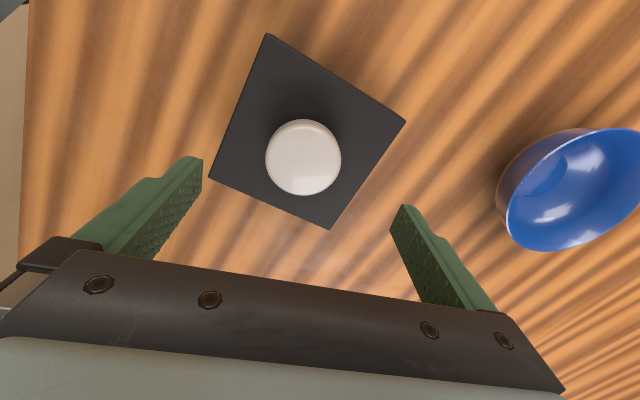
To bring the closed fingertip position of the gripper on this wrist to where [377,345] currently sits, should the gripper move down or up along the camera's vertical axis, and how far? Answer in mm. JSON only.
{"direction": "down", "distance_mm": 32}

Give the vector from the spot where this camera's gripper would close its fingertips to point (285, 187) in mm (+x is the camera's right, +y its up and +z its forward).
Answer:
(-19, 9, 67)

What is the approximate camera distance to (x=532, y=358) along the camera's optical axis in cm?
6.5

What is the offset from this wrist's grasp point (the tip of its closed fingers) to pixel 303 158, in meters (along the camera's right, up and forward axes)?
(-0.004, 0.031, 0.055)

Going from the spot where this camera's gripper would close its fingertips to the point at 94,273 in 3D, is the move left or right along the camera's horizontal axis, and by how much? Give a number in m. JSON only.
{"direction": "left", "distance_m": 0.036}

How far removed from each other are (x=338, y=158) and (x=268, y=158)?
5.4cm

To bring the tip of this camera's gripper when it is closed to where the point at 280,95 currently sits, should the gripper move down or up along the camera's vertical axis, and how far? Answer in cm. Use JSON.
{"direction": "up", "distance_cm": 8.1}

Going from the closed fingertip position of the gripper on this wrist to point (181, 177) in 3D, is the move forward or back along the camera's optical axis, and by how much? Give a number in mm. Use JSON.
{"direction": "back", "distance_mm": 35}

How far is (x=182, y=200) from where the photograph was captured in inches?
4.69

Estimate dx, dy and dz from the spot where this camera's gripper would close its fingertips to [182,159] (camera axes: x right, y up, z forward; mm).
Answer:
(-58, 18, -22)

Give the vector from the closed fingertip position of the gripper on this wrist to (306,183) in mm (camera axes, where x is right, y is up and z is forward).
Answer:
(-2, 12, 66)

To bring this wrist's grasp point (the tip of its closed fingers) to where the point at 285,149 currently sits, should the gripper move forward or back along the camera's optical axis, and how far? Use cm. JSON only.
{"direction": "forward", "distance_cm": 5.1}

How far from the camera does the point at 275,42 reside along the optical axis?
0.194m

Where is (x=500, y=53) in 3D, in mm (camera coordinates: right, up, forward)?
(174, 141, 259)

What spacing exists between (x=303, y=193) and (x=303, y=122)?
57mm

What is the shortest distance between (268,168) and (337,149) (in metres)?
0.056

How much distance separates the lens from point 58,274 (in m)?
0.052

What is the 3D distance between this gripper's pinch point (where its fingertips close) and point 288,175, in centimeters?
6.6

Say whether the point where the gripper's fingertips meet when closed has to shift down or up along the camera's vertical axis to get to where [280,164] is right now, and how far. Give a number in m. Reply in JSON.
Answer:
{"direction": "up", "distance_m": 0.026}

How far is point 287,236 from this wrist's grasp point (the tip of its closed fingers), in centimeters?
21.2
